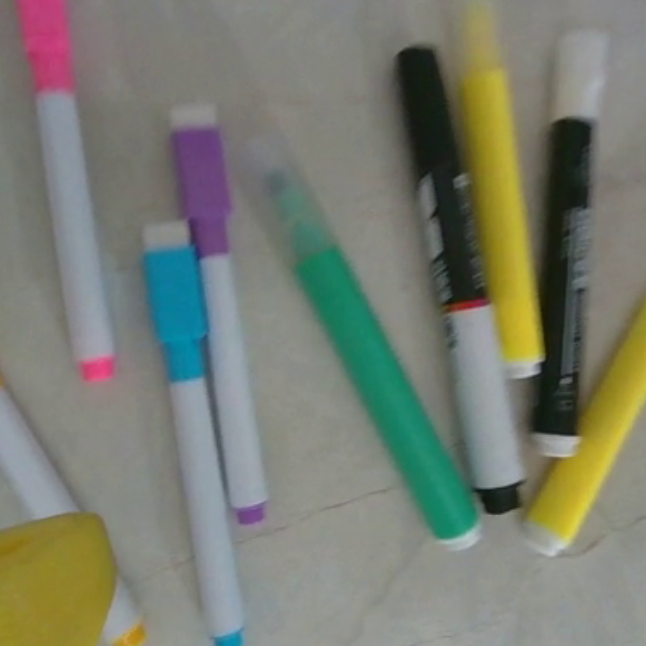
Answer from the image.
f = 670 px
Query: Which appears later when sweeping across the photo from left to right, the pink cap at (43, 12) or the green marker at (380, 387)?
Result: the green marker
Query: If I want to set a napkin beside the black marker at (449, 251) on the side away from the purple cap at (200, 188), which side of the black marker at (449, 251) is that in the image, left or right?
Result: right
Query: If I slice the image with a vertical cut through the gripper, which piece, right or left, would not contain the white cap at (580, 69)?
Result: left
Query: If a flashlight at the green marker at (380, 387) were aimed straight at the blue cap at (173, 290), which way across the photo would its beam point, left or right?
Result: left
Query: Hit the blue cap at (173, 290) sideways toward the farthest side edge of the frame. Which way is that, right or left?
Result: right
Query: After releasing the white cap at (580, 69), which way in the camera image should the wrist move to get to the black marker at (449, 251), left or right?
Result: left
